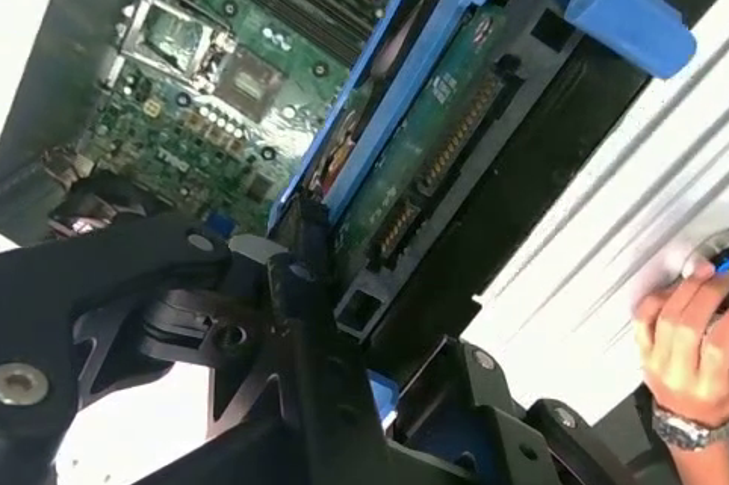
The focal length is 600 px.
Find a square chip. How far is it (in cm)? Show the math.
Pixel: (250, 85)
Edges: (223, 68), (273, 100)
Span in the image = √((273 − 223)² + (100 − 68)²) = 59 px
Physical span ≈ 4.2 cm
Depth = focal length × physical span ÷ span in the image = 600 × 4.2 ÷ 59 = 42.7 cm
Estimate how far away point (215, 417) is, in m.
0.110
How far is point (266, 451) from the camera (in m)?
0.081
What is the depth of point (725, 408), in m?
0.511
